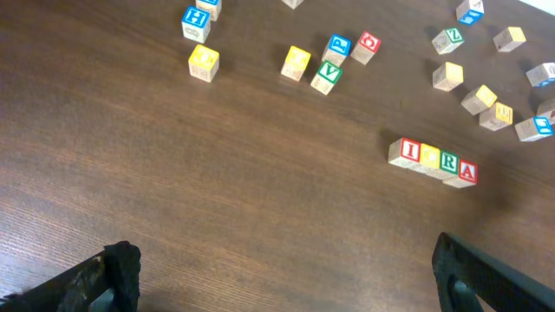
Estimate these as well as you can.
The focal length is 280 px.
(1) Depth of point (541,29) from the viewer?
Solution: approx. 57.6 centimeters
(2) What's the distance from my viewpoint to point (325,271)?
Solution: approx. 34.1 centimeters
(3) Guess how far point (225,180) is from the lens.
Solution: approx. 34.8 centimeters
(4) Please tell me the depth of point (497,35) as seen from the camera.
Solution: approx. 54.3 centimeters
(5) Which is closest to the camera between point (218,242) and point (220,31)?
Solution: point (218,242)
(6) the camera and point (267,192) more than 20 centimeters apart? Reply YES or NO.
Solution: YES
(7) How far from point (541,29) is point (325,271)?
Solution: approx. 67.2 centimeters
